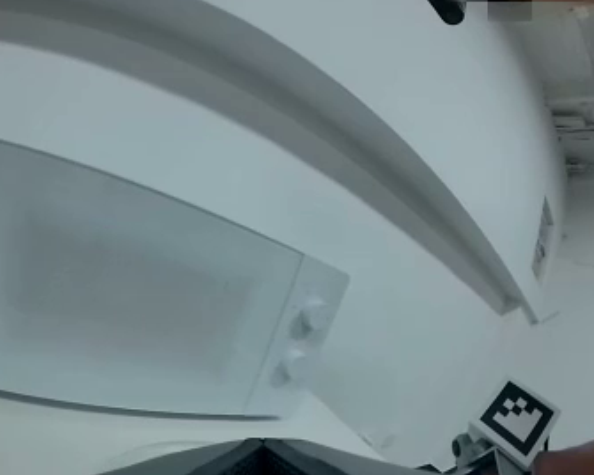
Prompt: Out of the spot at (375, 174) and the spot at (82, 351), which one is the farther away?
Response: The spot at (375, 174).

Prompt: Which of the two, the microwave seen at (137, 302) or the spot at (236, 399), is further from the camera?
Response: The spot at (236, 399).

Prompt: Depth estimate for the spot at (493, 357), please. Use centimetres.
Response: 175.7 cm.

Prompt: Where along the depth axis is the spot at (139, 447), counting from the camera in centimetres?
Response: 18.8 cm.

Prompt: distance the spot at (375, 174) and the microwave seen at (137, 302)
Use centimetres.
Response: 90.2 cm.

